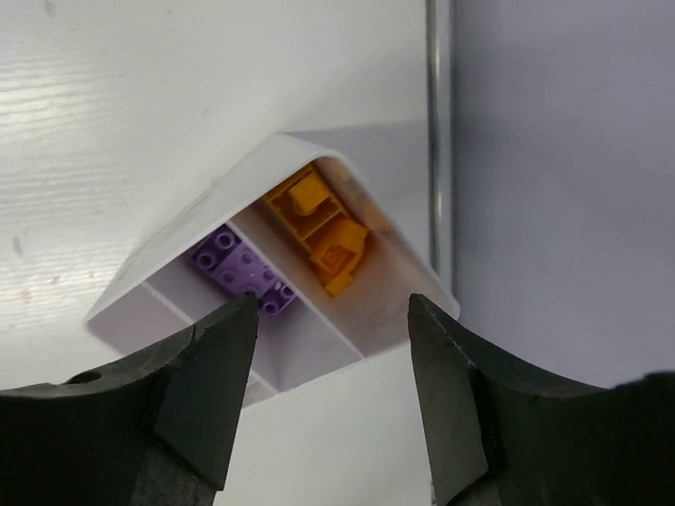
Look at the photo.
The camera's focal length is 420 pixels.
If this photo were mirrored by mistake, on which side of the purple lego at pixel column 243, row 271 would the metal rail at pixel column 438, row 137 appear, right or left?
Left.
If the box drawn around the orange lego at pixel column 323, row 237 is expanded until it covers the metal rail at pixel column 438, row 137 too, which vertical edge of the box stays where it was, the right or left one?
Left.
